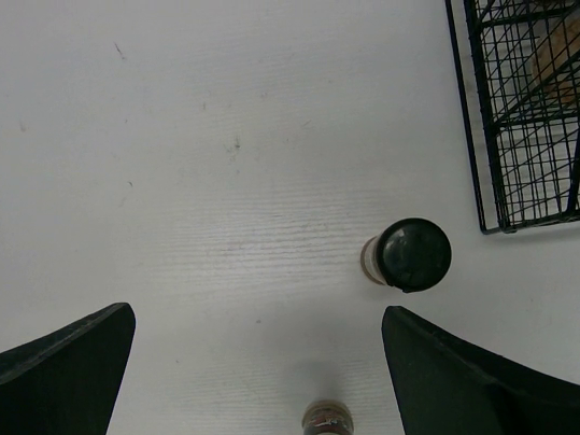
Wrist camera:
Question: Give the depth of the black cap at pixel (412, 252) relative to the camera.
[1] 0.370 m
[2] 0.142 m
[3] 0.229 m
Answer: [3]

Question: Tell me how wide the black cap at pixel (412, 252) is.
[1] 0.178 m
[2] 0.039 m
[3] 0.065 m
[4] 0.108 m
Answer: [2]

